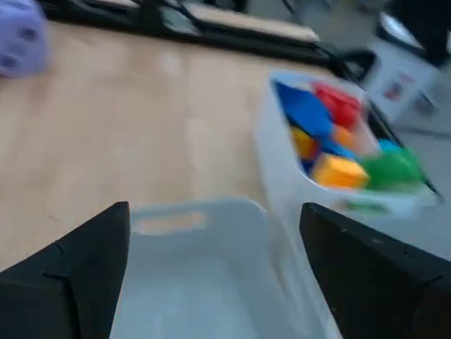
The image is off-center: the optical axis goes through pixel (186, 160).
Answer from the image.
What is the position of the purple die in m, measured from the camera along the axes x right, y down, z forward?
(-0.210, -0.163, 0.367)
